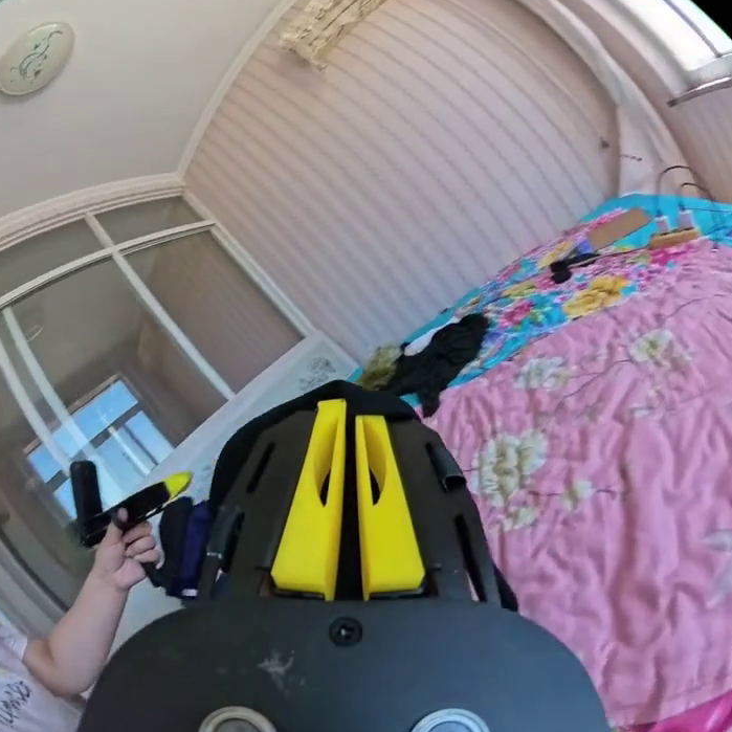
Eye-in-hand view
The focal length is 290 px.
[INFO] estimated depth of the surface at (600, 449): 376 mm
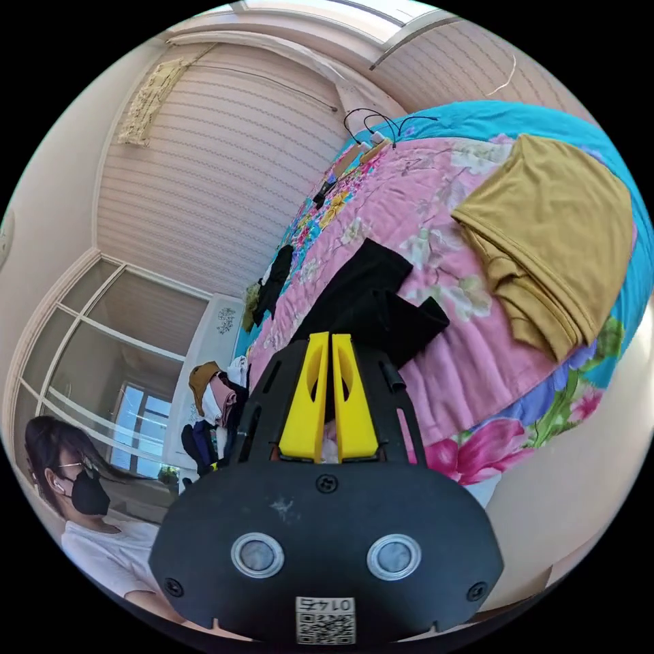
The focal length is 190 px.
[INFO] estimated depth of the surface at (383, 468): 47 mm
